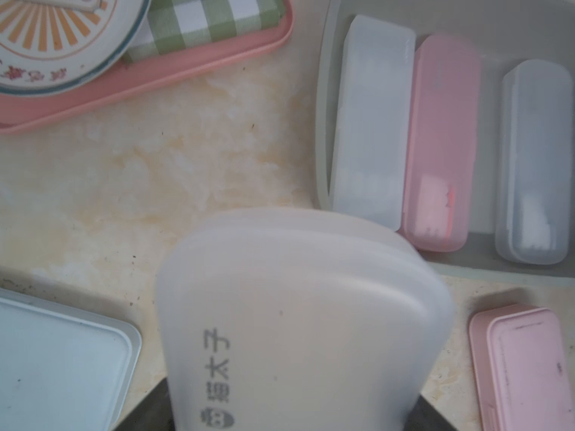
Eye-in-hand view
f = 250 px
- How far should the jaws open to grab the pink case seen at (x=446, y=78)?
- approximately 76 millimetres
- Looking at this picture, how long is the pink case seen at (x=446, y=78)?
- approximately 219 millimetres
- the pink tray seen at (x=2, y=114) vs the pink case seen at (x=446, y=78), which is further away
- the pink case
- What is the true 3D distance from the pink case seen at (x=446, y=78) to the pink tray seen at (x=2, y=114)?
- approximately 430 millimetres
